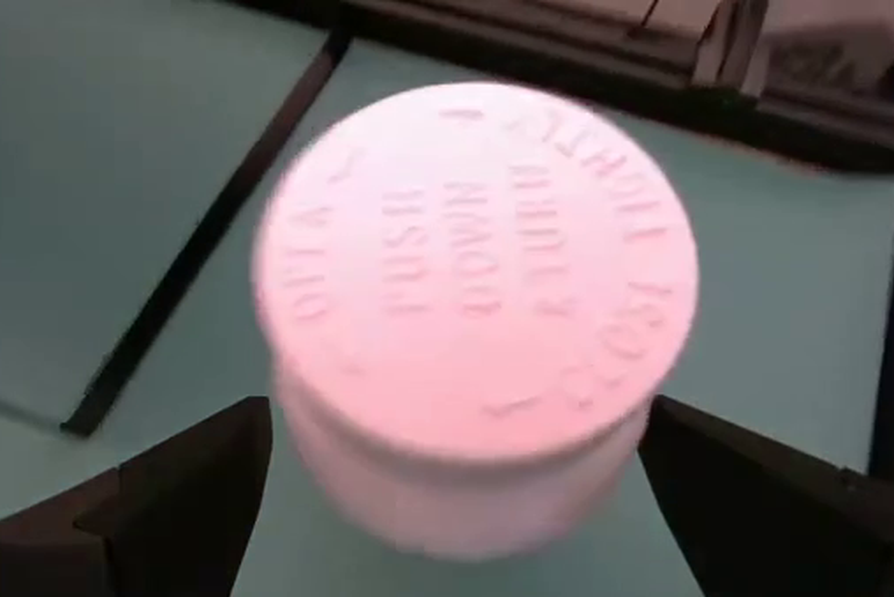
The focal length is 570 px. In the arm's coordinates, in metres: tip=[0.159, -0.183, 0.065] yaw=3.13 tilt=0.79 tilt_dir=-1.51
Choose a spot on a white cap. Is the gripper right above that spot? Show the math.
White cap: pixel (476, 317)
Where the gripper would land: (453, 415)
Gap right in the image ≈ 0.002 m
Gap up in the image ≈ 0.000 m
Image right, in the arm's axes = (cos(yaw), sin(yaw)) = (cos(3.13), sin(3.13)) = (-1.000, 0.012)
Image up, in the arm's axes = (-sin(yaw), cos(yaw)) = (-0.012, -1.000)
Move = gap right × image right + gap up × image up = 0.002 × (-1.000, 0.012) + 0.000 × (-0.012, -1.000) = (-0.002, 0.000) m
New position = tip + move = (0.159, -0.183) + (-0.002, 0.000) = (0.157, -0.183) m
Distance to move = √((-0.002)² + 0.000²) = 0.002 m
Lined up (within 0.02 m)? 0.002 < 0.02, so yes
